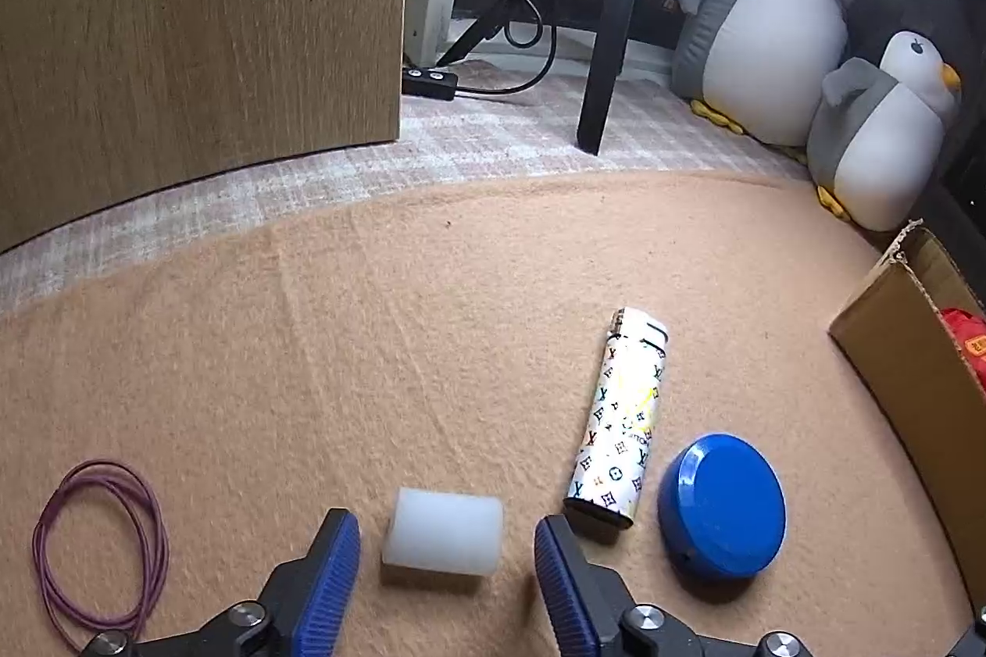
Which has less clearance from the photo's bottom edge, the patterned lighter or the white foam cylinder located at <443, 540>? Answer: the white foam cylinder
Compared with the white foam cylinder located at <443, 540>, does the patterned lighter have more room between it and the photo's bottom edge? Answer: yes
If you cut out the white foam cylinder located at <443, 540> and the patterned lighter and pasted them in a row keeping their left-to-right order, which would be leftmost, the white foam cylinder located at <443, 540> or the patterned lighter? Answer: the white foam cylinder
With image x growing to the right, if the target is the patterned lighter and the gripper is at the white foam cylinder located at <443, 540>, is the error (target x minus gripper x) positive or negative? Answer: positive
